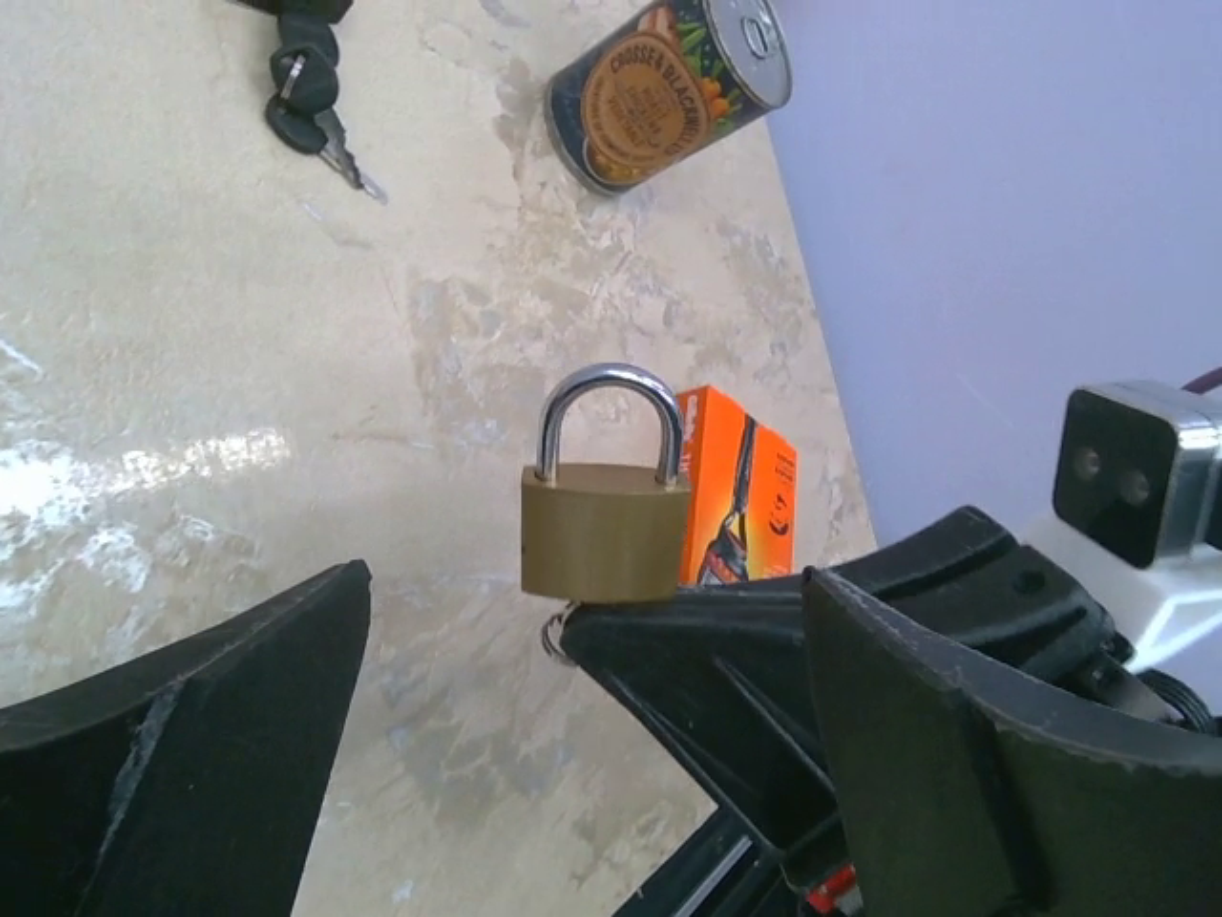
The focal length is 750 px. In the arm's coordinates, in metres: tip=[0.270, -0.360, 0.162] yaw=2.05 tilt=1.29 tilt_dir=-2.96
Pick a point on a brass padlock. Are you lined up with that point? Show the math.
Brass padlock: pixel (604, 526)
Spot straight below the gripper: (270, 638)
Error right in the image ≈ 0.011 m
Error up in the image ≈ 0.016 m
Image right, in the arm's axes = (cos(yaw), sin(yaw)) = (cos(2.05), sin(2.05)) = (-0.461, 0.887)
Image up, in the arm's axes = (-sin(yaw), cos(yaw)) = (-0.887, -0.461)
Move = error right * image right + error up * image up = 0.011 * (-0.461, 0.887) + 0.016 * (-0.887, -0.461) = (-0.019, 0.002) m
New position = tip + move = (0.270, -0.360) + (-0.019, 0.002) = (0.251, -0.358) m
Distance to move = sqrt((-0.019)^2 + 0.002^2) = 0.019 m
Lined up (within 0.02 m)? 0.019 < 0.02, so yes
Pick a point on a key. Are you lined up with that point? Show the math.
Key: pixel (337, 157)
Spot straight below the gripper: (270, 638)
Error right in the image ≈ -0.006 m (as if seen from straight overhead; perspective puts the point's pixel right of the landing spot)
Error up in the image ≈ 0.187 m
Image right, in the arm's axes = (cos(yaw), sin(yaw)) = (cos(2.05), sin(2.05)) = (-0.461, 0.887)
Image up, in the arm's axes = (-sin(yaw), cos(yaw)) = (-0.887, -0.461)
Move = error right * image right + error up * image up = -0.006 * (-0.461, 0.887) + 0.187 * (-0.887, -0.461) = (-0.163, -0.092) m
New position = tip + move = (0.270, -0.360) + (-0.163, -0.092) = (0.107, -0.452) m
Distance to move = sqrt((-0.163)^2 + (-0.092)^2) = 0.187 m
Lined up (within 0.02 m)? 0.187 >= 0.02, so no
